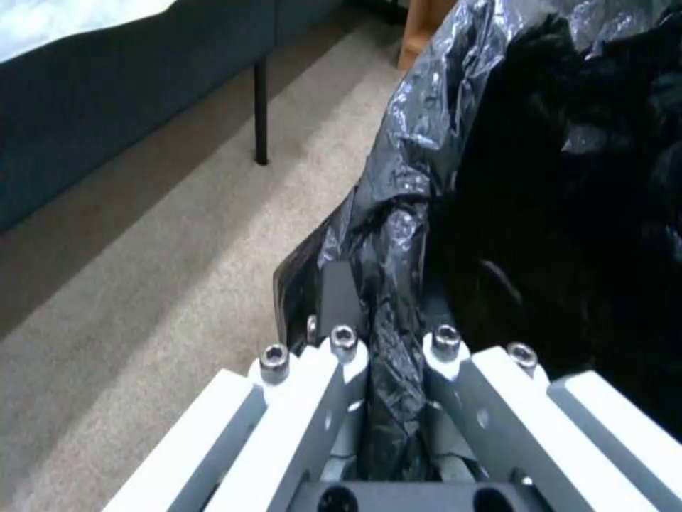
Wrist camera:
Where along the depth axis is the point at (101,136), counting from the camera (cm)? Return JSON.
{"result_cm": 35}
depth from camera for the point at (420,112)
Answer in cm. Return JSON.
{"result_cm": 13}
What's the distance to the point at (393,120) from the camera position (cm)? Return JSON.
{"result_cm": 13}
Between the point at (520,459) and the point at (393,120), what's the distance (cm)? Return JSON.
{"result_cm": 9}
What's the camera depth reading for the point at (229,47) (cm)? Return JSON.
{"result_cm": 50}
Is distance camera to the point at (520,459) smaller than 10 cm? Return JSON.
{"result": true}
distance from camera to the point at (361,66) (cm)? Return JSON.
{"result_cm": 110}
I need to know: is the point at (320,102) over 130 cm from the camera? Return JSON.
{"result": false}
